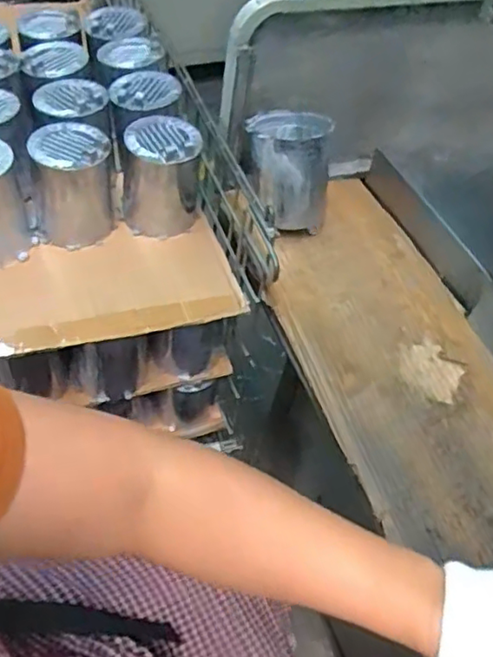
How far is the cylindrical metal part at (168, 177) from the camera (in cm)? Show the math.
Edges: (162, 115), (162, 239)
Real span ≈ 14.9 cm
Apparent span = 239 - 115 = 124 px
Focal length ≈ 590 px
Distance = focal length × real span / apparent span = 590 × 14.9 / 124 = 70.9 cm
